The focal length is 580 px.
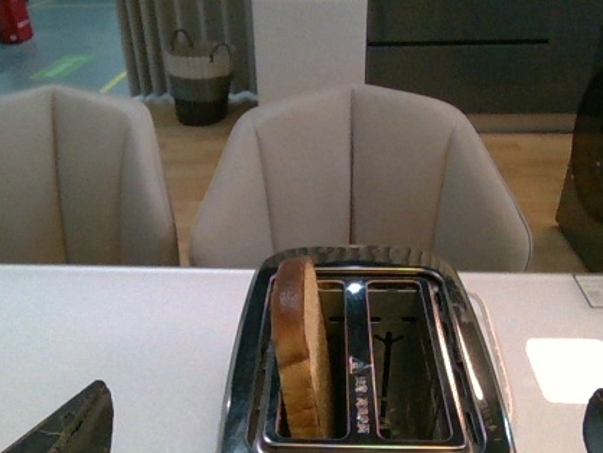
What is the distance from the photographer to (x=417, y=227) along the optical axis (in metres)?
0.910

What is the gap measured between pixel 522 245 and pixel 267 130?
16.36 inches

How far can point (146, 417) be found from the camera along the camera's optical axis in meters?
0.547

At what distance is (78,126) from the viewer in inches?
38.15

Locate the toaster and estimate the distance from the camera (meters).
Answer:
(364, 406), 0.302 meters

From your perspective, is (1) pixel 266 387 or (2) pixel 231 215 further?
(2) pixel 231 215

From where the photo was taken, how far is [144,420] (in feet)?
1.789

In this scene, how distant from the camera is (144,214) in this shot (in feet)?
2.969

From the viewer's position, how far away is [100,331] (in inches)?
26.48

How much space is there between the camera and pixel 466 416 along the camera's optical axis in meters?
0.301

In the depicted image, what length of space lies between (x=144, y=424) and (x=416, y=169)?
559mm

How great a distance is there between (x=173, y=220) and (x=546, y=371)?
58.5 cm

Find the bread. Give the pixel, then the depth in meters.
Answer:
[300, 349], 0.307 meters

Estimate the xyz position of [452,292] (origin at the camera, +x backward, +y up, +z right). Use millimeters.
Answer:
(-396, -46, 104)

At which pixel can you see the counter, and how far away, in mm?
[12, 326], 684 mm

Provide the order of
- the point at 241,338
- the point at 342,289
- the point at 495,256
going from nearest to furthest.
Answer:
the point at 241,338 < the point at 342,289 < the point at 495,256

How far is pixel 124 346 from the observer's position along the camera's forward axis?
2.123ft

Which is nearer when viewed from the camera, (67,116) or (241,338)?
(241,338)

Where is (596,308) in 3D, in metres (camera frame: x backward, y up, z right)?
(-0.691, -0.100, 0.359)

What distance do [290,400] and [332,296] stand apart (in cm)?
11.5
